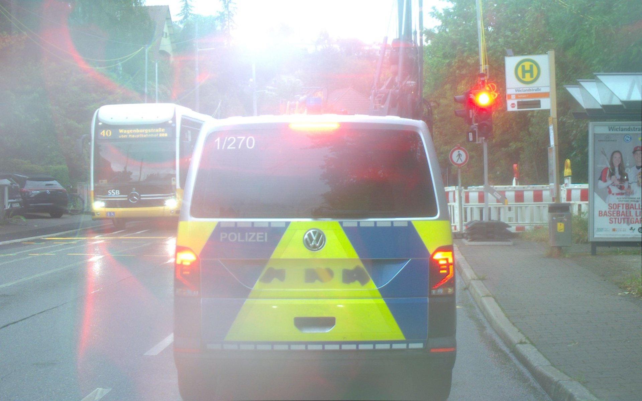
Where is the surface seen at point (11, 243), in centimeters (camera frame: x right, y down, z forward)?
(-660, 101, 2460)

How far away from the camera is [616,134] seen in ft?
62.1

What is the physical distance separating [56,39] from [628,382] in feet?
148

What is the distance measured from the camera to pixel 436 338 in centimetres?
696

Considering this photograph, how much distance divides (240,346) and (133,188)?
2433 cm

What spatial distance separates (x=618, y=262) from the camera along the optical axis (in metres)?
17.5

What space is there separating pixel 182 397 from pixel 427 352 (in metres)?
1.70

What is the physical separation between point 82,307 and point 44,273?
4.18 m

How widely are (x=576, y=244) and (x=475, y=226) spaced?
3975 mm

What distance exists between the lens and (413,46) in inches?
2239

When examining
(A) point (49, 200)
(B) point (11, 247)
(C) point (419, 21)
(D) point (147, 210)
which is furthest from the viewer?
(C) point (419, 21)

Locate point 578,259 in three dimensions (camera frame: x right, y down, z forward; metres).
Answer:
(4.18, 1.01, 18.42)

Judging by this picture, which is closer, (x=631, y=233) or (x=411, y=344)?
(x=411, y=344)

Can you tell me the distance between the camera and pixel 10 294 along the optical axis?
14557mm

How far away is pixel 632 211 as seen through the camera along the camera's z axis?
62.3 ft

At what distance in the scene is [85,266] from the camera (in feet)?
61.3

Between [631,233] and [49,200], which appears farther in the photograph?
[49,200]

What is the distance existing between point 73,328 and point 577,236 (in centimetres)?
986

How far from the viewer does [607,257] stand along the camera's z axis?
18979mm

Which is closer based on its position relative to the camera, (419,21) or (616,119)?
(616,119)

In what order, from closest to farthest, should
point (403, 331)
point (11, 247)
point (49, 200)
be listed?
point (403, 331) → point (11, 247) → point (49, 200)

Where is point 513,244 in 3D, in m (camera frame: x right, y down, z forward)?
(3.75, 0.93, 22.08)

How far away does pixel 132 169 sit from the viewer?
111 ft
